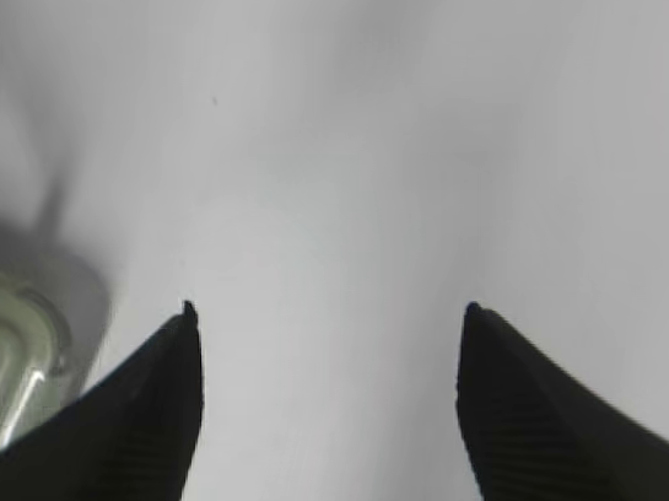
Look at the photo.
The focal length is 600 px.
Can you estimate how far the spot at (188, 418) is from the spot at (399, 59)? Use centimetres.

28.0

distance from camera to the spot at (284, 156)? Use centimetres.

33.6

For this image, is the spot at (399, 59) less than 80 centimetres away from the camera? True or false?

True

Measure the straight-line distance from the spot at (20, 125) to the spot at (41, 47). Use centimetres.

4.4

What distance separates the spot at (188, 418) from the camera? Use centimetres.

10.7

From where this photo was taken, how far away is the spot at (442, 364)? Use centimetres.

34.8

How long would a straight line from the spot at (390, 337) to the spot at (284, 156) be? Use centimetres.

11.9

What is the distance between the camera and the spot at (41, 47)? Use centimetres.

32.2

